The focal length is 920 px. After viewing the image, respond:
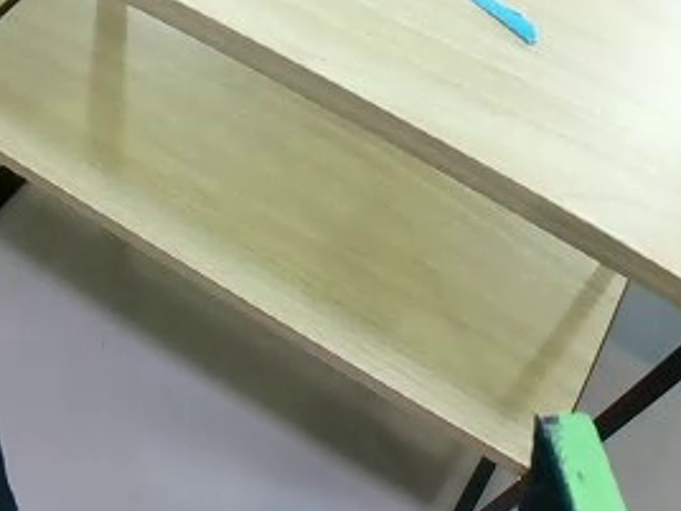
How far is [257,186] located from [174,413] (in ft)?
0.594

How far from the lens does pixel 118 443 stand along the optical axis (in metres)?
0.571

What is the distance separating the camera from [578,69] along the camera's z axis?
0.328 metres

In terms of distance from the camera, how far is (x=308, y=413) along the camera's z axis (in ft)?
1.989

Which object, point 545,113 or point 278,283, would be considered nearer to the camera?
point 545,113

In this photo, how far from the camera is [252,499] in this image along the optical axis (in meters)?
0.570

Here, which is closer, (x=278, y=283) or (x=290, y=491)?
(x=278, y=283)

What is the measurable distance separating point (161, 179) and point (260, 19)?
18.9cm

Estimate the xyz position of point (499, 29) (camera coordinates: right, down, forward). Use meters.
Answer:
(0.060, -0.083, 0.332)

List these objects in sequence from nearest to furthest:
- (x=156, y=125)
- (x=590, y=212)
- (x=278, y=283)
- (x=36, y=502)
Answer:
(x=590, y=212) < (x=278, y=283) < (x=156, y=125) < (x=36, y=502)

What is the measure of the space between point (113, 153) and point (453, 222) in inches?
7.51

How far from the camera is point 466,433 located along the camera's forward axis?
448mm

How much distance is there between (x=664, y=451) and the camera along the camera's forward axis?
0.638 meters

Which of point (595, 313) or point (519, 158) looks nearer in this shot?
point (519, 158)

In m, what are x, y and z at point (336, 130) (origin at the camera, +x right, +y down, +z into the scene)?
(-0.002, -0.071, 0.521)

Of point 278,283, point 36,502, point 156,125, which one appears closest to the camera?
point 278,283

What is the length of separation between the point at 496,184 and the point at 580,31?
0.080 meters

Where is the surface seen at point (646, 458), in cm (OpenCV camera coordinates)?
(22.4, 14.8, 63.3)

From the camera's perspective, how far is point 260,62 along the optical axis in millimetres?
320

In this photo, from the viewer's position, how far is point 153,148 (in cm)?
49.5

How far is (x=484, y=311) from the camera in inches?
18.87

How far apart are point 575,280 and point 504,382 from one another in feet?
0.252

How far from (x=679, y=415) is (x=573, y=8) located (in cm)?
41.1
